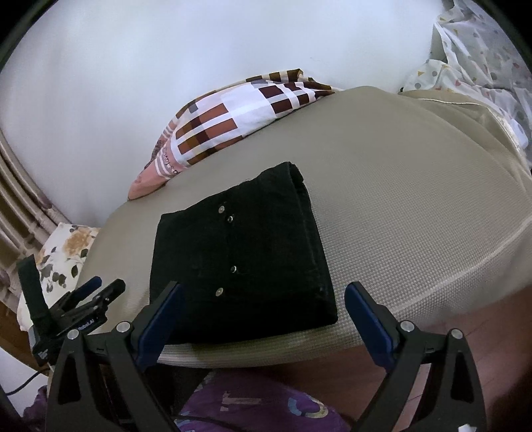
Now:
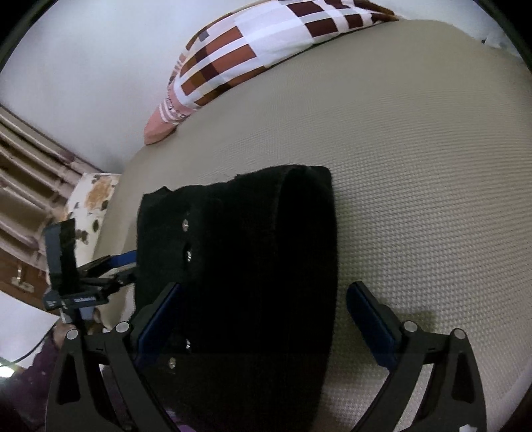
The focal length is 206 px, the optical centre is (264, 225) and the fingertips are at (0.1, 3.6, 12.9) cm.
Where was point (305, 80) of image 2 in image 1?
[274, 144]
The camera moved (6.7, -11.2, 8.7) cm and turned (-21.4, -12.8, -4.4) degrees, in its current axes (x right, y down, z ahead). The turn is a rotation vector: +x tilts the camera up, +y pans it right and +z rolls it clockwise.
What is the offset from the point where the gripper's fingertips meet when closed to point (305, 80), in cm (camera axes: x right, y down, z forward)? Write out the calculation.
Match in image 1: (274, 144)
Lens distortion: too large to triangulate
Depth ~ 22.7 cm
Right of the camera ~ 5.6 cm
Down from the camera ~ -20.0 cm
From the fingertips = (right, down, depth) - fingertips = (5.6, -20.0, 22.7) - (0.1, 3.6, 12.9) = (5.5, -23.6, 9.8) cm
Between the fingers? no
